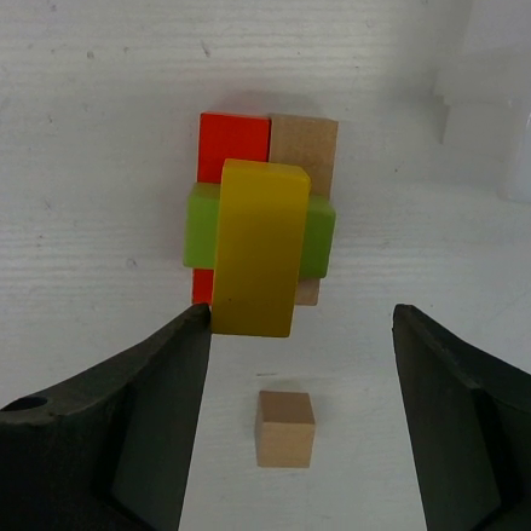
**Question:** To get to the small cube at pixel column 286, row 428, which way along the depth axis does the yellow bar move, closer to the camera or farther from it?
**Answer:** farther

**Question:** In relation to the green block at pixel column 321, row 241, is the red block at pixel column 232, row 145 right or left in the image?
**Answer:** left

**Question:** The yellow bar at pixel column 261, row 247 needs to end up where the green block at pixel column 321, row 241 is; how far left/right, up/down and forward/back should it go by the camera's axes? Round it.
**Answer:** right 2 cm, up 0 cm, forward 3 cm

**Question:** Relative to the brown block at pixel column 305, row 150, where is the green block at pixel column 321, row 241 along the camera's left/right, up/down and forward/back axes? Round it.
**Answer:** right 1 cm, down 3 cm, back 1 cm

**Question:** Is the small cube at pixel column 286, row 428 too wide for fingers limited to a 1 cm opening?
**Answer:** yes

